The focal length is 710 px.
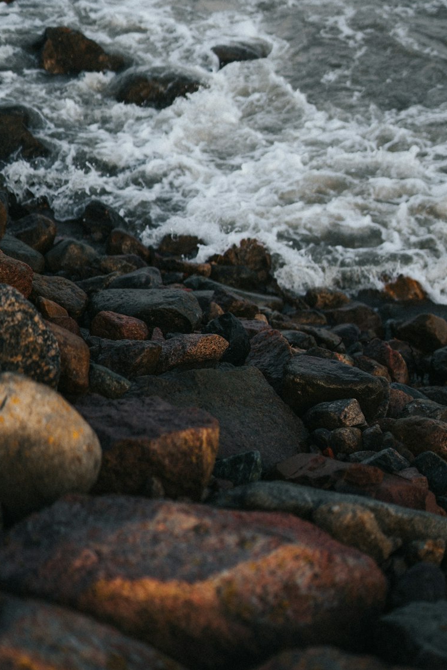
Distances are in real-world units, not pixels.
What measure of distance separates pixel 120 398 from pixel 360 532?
4.33 ft

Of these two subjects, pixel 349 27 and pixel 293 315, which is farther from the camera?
pixel 349 27

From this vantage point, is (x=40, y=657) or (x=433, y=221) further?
(x=433, y=221)

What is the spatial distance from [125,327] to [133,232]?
2.77 metres

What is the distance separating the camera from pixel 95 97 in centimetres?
867

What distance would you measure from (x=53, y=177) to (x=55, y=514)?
551cm

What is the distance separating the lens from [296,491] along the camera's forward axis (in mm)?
2619

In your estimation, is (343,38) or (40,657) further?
(343,38)

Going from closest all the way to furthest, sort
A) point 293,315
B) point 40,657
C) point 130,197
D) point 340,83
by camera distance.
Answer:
1. point 40,657
2. point 293,315
3. point 130,197
4. point 340,83

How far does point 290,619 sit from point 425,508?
4.13ft

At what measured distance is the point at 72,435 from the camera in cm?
238

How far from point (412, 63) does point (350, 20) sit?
1.72 m

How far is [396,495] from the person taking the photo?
9.83 feet

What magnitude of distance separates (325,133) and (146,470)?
256 inches

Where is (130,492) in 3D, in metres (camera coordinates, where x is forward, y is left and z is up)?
(2.58, 0.33, -0.56)

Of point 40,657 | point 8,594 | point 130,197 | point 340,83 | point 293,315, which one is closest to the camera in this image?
point 40,657

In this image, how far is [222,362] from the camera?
13.2 ft

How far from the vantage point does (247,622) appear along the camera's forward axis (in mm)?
1951

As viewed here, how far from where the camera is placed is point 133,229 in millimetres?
6663

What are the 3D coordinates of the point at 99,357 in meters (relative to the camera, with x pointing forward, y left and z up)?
(3.64, 0.63, -0.11)

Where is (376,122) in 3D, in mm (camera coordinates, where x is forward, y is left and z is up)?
(8483, -1862, 2590)

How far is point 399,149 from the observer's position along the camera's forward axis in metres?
8.02

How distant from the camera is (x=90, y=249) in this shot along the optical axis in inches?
228
